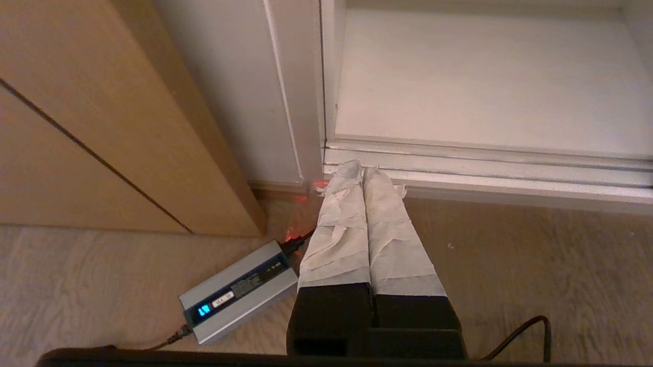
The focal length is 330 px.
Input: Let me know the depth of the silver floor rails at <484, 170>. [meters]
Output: Around 0.714 meters.
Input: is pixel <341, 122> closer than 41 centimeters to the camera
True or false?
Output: False.
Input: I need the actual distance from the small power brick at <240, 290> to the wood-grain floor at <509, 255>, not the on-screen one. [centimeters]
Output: About 56.3 centimeters, straight-line.
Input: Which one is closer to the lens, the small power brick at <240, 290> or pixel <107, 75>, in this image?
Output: It looks like pixel <107, 75> is nearer.
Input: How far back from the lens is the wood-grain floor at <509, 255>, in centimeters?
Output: About 70.6 centimeters.
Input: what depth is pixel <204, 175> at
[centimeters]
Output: That's 44.4 centimeters.
